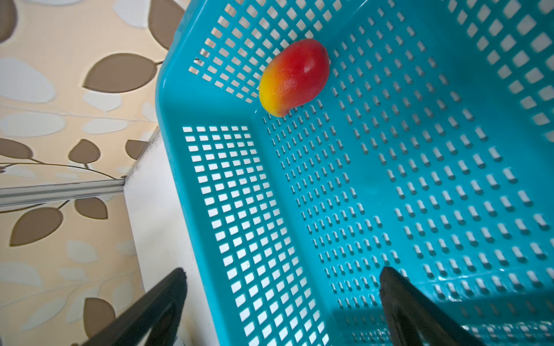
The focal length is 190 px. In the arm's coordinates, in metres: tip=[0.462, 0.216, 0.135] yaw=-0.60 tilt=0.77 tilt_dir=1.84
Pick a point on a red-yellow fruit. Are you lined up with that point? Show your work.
Red-yellow fruit: at (295, 77)
Going straight down, the gripper lands at: (354, 222)
Offset right in the image ≈ -0.036 m
Offset up in the image ≈ 0.125 m
Image right, in the arm's axes = (cos(yaw), sin(yaw)) = (cos(-0.60), sin(-0.60)) = (0.825, -0.565)
Image up, in the arm's axes = (-sin(yaw), cos(yaw)) = (0.565, 0.825)
Move = offset right × image right + offset up × image up = -0.036 × (0.825, -0.565) + 0.125 × (0.565, 0.825) = (0.041, 0.123) m
Target = tip + move = (0.462, 0.216) + (0.041, 0.123) = (0.503, 0.339) m
Length of the move = √(0.041² + 0.123²) = 0.130 m
Lined up (within 0.02 m)? 0.130 ≥ 0.02, so no
